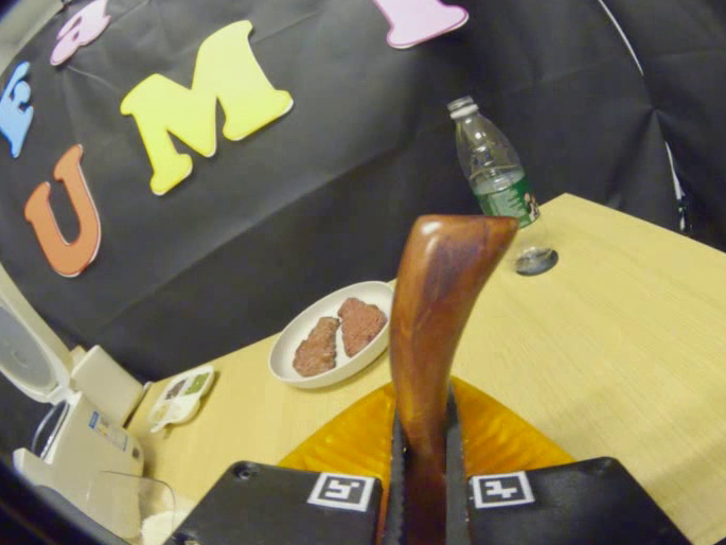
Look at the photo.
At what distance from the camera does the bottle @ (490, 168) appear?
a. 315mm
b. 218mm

a

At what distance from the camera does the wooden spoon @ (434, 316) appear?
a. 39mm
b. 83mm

b

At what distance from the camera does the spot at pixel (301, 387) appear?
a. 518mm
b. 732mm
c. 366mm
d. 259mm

c

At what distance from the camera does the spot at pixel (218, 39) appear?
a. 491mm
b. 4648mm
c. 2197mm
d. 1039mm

a

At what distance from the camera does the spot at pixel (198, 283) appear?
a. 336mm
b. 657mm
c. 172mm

b

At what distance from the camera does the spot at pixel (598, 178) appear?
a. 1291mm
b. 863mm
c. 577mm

c

